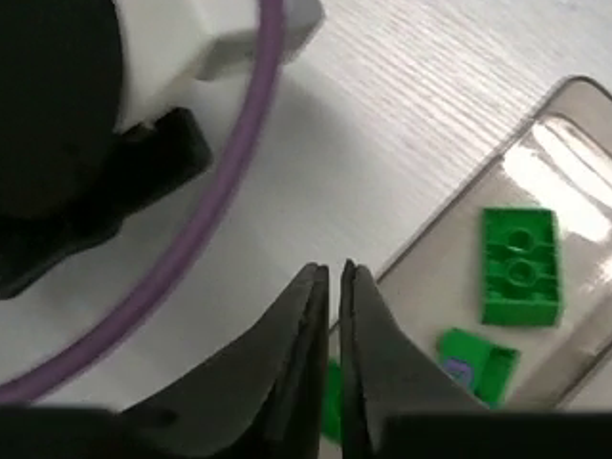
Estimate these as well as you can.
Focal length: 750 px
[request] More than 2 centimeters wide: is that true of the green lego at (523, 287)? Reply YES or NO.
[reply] YES
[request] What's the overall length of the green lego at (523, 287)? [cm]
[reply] I'd guess 5.1 centimeters.
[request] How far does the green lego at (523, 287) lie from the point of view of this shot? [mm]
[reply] Somewhere near 305 millimeters.
